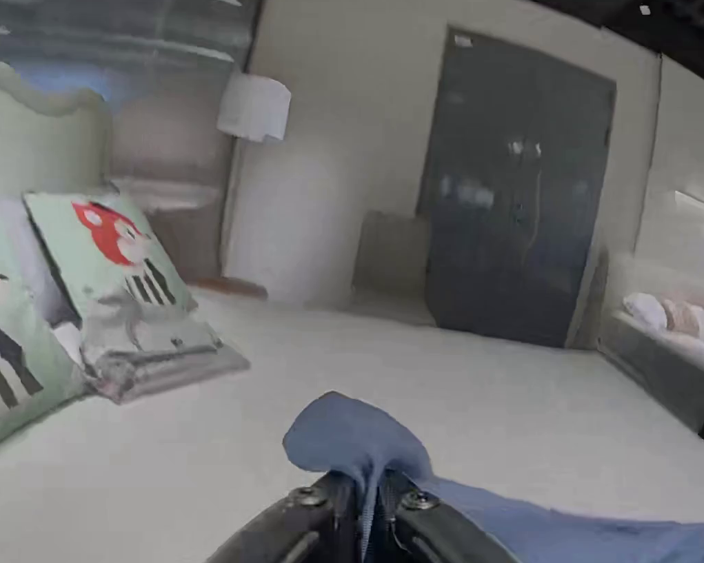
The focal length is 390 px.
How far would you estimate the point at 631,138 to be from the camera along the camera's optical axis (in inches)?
99.23

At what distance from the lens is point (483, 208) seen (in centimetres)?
273.6

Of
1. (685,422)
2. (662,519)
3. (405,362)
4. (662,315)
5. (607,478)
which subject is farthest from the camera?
(662,315)

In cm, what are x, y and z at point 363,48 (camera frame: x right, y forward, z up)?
(5.9, 254.2, 169.7)

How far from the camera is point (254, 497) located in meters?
0.445

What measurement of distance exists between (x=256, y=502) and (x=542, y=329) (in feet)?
9.738

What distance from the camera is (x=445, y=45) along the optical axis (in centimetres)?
250.7

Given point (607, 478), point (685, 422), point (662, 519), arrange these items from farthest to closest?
point (685, 422), point (607, 478), point (662, 519)

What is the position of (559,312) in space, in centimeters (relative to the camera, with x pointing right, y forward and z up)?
(166.6, 285.7, -23.1)

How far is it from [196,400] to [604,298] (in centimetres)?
291.3

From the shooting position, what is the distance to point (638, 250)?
267.8 cm

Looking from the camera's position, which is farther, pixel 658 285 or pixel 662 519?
pixel 658 285

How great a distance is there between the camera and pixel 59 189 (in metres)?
1.001

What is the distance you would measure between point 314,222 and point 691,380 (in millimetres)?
2603

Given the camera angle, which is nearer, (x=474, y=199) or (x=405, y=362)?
(x=405, y=362)

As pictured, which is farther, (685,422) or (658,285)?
(658,285)

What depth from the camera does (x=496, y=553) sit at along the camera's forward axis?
62 mm

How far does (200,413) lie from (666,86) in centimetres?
392.9

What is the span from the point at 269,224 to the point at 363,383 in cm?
214.9

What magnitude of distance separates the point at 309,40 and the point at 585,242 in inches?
102.52

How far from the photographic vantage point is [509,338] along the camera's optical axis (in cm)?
291.3

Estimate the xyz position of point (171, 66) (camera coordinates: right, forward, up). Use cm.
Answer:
(-95.2, 173.6, 113.6)

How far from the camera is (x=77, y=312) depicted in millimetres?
709
